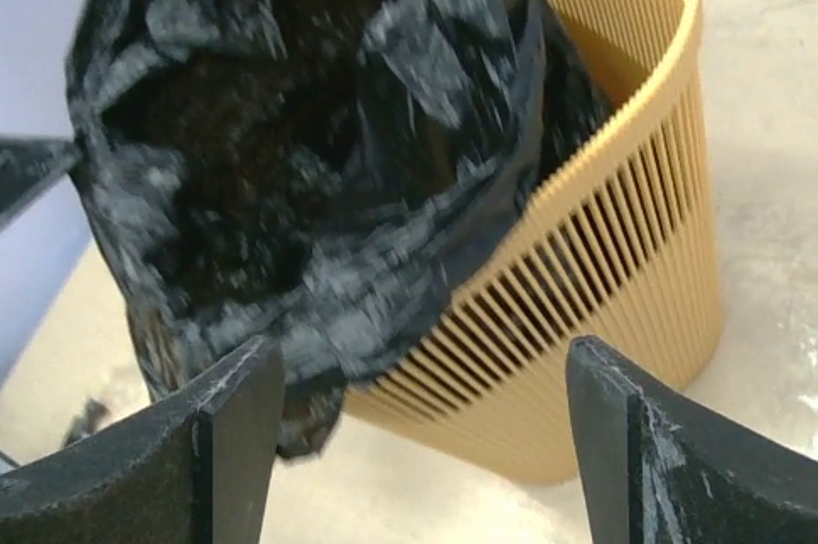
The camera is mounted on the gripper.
Quick one: in the image, is the trash bag seen at 336,98 right of the bin seen at 599,270 or left of it?
Options: left | right
left
If the gripper moves 2in straight forward, do its fingertips overshoot the position level with the bin seen at 599,270?
Options: Yes | No
No
What is the depth of the bin seen at 599,270 relative to the trash bag seen at 336,98, as seen from the camera: closer or farther?
Options: closer | farther
closer
